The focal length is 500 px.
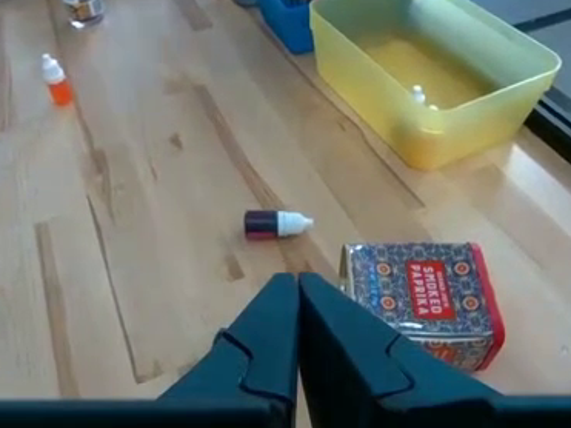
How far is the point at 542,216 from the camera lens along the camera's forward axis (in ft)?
1.227

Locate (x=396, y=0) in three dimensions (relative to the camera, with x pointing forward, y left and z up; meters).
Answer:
(0.493, -0.107, 0.207)

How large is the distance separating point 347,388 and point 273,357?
13 mm

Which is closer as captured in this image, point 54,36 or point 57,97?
point 57,97

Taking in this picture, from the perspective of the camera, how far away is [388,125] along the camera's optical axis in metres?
0.409

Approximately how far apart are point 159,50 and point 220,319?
1.078 ft

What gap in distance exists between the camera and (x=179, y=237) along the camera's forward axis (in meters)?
0.365

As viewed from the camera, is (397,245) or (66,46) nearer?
(397,245)

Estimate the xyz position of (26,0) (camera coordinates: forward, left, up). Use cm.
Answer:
(60.4, 32.2, 26.5)

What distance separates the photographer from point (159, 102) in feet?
1.535

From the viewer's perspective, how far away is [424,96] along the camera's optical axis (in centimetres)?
46.2

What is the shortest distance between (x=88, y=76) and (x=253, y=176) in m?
0.225

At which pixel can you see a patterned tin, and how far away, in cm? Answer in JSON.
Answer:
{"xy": [422, 302], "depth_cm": 27.8}

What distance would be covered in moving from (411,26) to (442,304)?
1.095 ft

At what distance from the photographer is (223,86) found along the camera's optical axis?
480 millimetres

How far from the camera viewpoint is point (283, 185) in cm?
39.7

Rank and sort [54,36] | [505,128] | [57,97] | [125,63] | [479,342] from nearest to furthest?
[479,342], [505,128], [57,97], [125,63], [54,36]

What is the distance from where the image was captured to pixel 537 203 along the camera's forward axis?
382 mm
